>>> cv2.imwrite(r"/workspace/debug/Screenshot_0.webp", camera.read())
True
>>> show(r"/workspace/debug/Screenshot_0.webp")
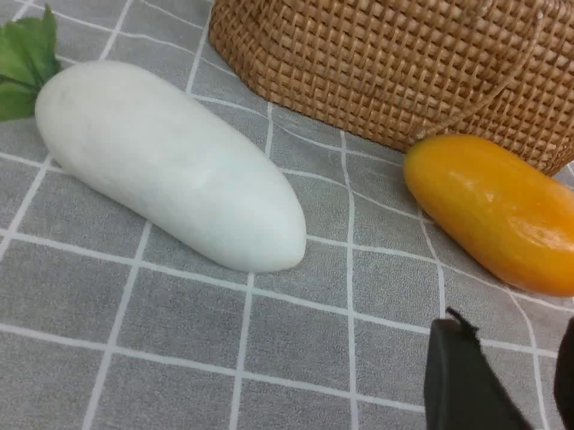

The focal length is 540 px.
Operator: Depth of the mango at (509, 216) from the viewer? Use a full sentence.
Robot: The mango at (509, 216) lies at roughly 0.259 meters from the camera.
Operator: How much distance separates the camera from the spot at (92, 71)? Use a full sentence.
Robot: The spot at (92, 71) is at a depth of 0.237 meters.
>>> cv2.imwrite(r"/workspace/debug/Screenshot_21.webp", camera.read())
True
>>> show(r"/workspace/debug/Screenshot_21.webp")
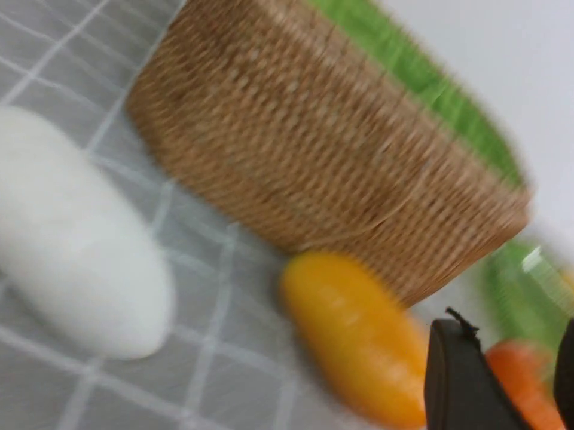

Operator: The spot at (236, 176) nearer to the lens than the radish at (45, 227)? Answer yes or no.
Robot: No.
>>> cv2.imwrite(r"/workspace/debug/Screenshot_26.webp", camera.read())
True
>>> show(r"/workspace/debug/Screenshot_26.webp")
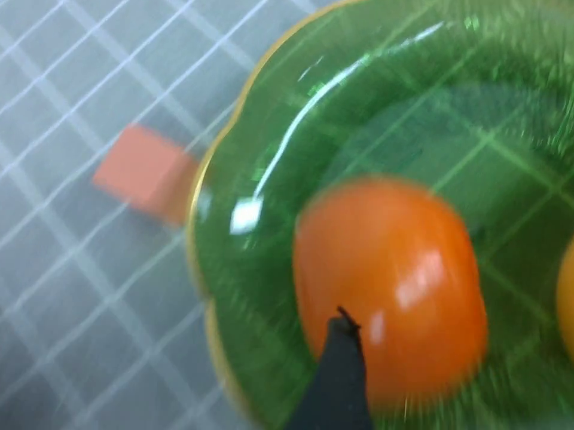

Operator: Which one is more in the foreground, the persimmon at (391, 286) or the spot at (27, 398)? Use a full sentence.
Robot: Between the spot at (27, 398) and the persimmon at (391, 286), the nearer to the camera turns out to be the persimmon at (391, 286).
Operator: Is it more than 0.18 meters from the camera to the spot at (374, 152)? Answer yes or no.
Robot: Yes.
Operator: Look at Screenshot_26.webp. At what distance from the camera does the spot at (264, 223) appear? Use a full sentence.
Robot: The range from the camera to the spot at (264, 223) is 0.257 meters.
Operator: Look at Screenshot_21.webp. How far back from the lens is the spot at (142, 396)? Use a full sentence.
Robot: From the lens, the spot at (142, 396) is about 0.241 meters away.
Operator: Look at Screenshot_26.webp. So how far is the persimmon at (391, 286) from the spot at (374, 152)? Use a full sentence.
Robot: The distance of the persimmon at (391, 286) from the spot at (374, 152) is about 0.141 meters.
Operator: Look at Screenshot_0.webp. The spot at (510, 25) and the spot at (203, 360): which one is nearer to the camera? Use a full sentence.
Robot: Checking the spot at (510, 25) against the spot at (203, 360), the one with less depth is the spot at (203, 360).
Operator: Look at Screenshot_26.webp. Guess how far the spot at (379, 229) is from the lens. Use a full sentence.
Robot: Measured from the camera, the spot at (379, 229) is 0.156 meters away.
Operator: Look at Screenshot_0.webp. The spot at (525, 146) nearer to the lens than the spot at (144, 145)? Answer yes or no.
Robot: No.
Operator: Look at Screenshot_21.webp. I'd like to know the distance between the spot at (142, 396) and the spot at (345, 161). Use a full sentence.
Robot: Going straight from the spot at (142, 396) to the spot at (345, 161) covers 0.163 meters.
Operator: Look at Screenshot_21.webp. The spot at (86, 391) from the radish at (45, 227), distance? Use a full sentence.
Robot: The radish at (45, 227) lies at a distance from the spot at (86, 391) of about 0.069 meters.
